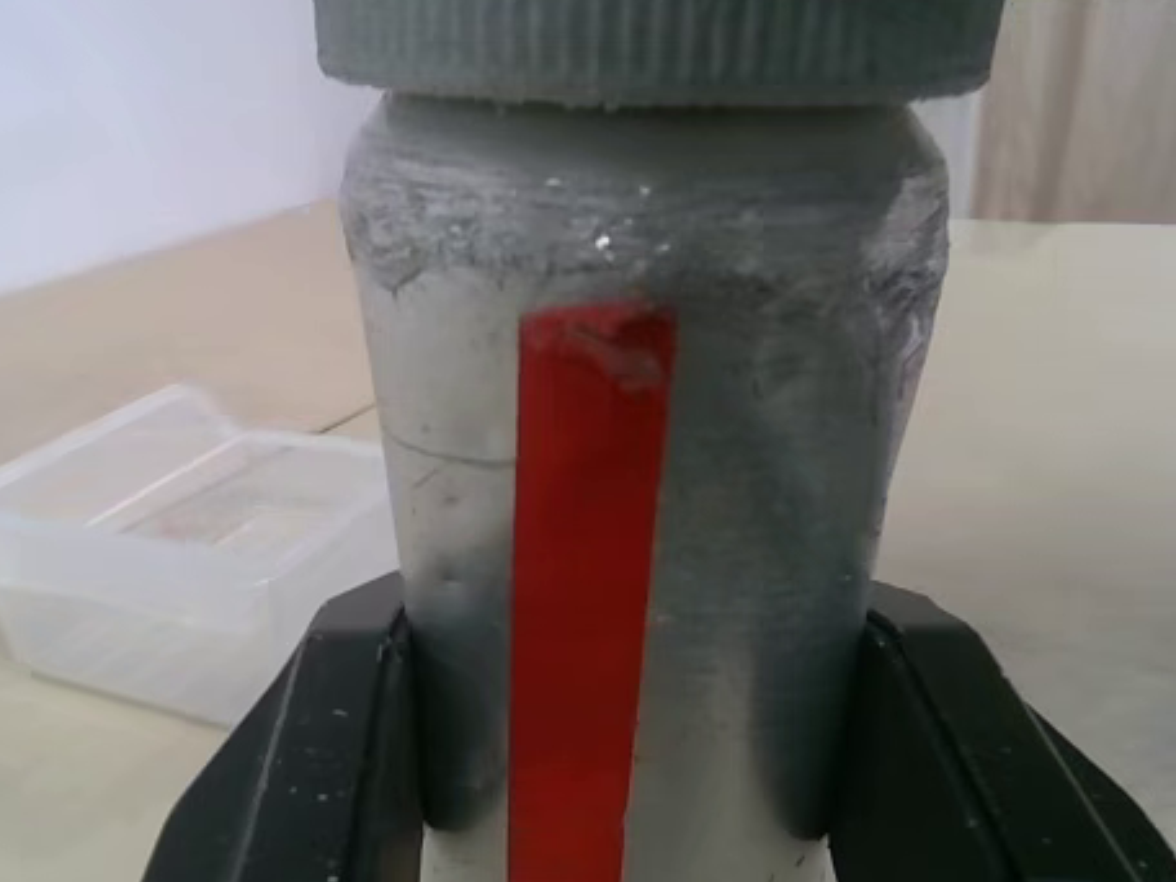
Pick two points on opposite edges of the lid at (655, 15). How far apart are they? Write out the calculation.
Physical size: about 4.2 cm
Opposite edges: (315, 15), (999, 15)
Size in the image = 999 - 315 = 684 px
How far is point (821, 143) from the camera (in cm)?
6.1
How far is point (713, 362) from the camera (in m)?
0.06
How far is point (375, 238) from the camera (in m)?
0.07
